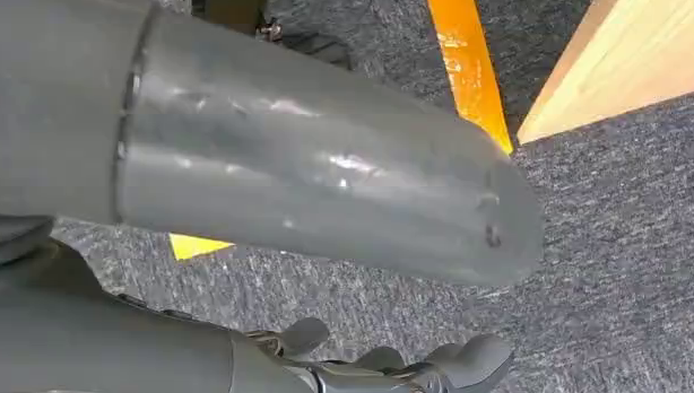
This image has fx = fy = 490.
the spot at (344, 54)/the spot at (607, 41) closer to camera - the spot at (607, 41)
camera depth of the spot at (521, 62) - 67.8 cm
depth to the spot at (227, 279) - 77.5 cm
the spot at (353, 59) depth - 72.7 cm
3D distance between the spot at (607, 41) and the spot at (521, 62) - 41.4 cm
